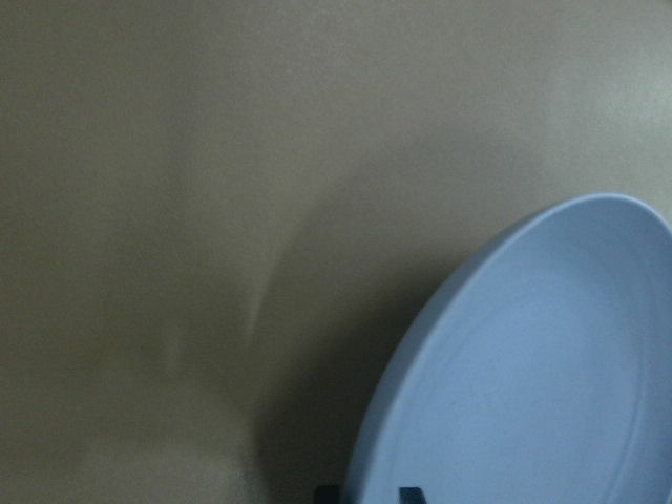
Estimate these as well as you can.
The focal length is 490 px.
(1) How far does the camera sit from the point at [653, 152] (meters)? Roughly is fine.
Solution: Close to 0.32 meters.
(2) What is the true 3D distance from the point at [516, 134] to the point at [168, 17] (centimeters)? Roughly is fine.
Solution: 17 centimeters or so.
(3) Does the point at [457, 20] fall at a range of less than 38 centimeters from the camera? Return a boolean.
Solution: true
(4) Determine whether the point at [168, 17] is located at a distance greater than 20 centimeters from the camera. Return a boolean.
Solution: false
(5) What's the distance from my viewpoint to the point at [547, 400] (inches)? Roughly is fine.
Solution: Roughly 9 inches.
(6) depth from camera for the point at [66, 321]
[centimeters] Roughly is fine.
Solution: I'd estimate 15 centimeters.
